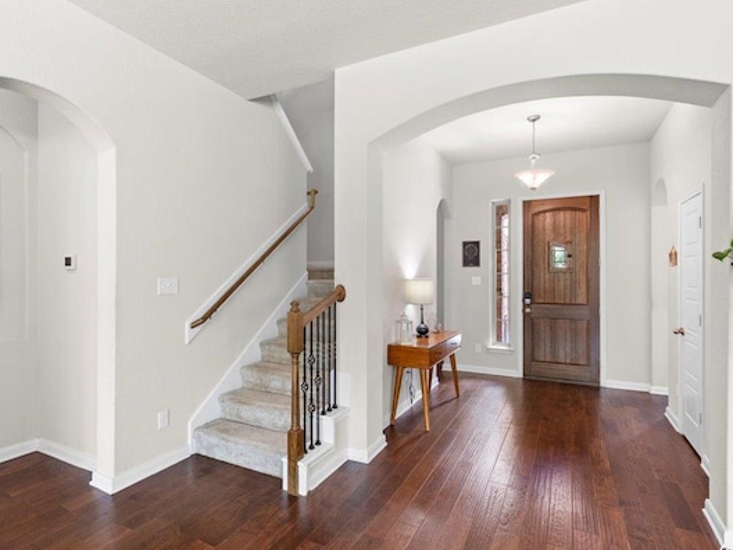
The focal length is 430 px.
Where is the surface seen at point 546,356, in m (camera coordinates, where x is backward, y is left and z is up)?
(-5.61, -2.32, -1.05)

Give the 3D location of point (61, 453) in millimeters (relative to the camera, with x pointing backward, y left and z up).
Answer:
(-3118, 2266, -1324)

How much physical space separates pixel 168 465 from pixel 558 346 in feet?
15.2

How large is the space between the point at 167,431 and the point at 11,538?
979 millimetres

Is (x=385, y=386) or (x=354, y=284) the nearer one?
(x=354, y=284)

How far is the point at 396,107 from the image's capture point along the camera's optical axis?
3.02 metres

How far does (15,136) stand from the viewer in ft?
10.2

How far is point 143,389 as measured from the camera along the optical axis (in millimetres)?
2851

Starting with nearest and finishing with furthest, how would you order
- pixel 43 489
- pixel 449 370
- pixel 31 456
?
1. pixel 43 489
2. pixel 31 456
3. pixel 449 370

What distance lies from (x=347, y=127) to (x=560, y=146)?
3224mm

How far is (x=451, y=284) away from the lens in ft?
20.2

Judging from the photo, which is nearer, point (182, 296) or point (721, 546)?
point (721, 546)

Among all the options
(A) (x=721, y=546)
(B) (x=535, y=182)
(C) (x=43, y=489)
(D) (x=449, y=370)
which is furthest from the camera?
(D) (x=449, y=370)

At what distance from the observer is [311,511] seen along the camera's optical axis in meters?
2.47

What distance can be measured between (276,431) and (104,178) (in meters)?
2.11

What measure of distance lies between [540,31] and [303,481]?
307 cm

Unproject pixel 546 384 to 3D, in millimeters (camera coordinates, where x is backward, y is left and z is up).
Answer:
(-5414, -2236, -1357)

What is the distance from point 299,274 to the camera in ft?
14.6

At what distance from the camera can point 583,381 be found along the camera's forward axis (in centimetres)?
541

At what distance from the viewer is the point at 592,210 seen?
5.36m

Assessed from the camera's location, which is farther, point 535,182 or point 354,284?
point 535,182

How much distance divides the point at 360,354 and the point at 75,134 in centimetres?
260

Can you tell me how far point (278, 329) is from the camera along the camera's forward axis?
405cm
